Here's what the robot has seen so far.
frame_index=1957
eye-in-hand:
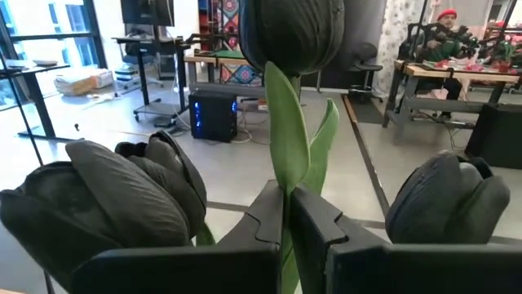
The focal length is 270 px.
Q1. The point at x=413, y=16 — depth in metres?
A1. about 4.53 metres

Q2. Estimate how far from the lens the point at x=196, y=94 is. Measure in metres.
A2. about 2.78 metres

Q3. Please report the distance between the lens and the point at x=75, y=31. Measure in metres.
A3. about 4.29 metres

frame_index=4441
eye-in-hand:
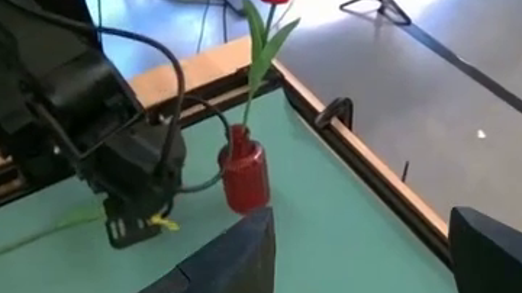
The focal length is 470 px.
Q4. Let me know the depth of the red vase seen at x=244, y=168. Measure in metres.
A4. about 0.58 metres

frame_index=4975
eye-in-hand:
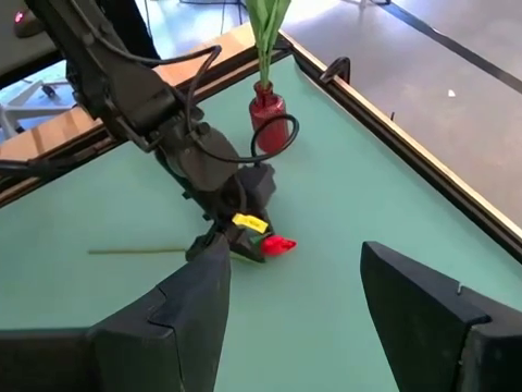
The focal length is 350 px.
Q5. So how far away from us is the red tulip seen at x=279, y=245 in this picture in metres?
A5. about 0.50 metres

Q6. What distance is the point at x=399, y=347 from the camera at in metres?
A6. about 0.08 metres

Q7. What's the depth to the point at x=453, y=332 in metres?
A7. about 0.06 metres

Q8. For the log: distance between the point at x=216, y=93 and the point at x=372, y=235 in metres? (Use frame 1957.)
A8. about 2.86 metres

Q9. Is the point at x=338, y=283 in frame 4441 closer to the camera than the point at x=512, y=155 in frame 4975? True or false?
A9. true

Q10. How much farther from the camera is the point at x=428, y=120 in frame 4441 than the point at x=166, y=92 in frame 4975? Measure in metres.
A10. 1.54 metres

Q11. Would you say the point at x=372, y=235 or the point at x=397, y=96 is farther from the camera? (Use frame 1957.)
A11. the point at x=397, y=96

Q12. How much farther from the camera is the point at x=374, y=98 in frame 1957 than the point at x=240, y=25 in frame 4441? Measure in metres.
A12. 2.23 metres

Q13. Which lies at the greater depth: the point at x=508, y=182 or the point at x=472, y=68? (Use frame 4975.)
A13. the point at x=472, y=68

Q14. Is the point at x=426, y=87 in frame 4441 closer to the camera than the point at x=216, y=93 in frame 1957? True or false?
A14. true

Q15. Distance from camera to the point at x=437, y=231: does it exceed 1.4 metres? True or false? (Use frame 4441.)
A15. false

